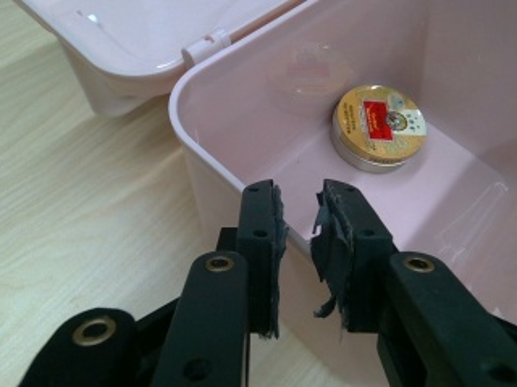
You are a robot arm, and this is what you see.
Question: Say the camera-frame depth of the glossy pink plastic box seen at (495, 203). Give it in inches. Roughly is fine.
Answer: 11 inches.

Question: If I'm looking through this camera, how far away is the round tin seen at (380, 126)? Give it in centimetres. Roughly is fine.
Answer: 26 centimetres.

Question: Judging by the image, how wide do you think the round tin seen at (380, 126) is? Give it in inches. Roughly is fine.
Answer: 3 inches.

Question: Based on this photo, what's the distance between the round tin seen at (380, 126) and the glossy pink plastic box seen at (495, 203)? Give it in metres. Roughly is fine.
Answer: 0.11 metres.

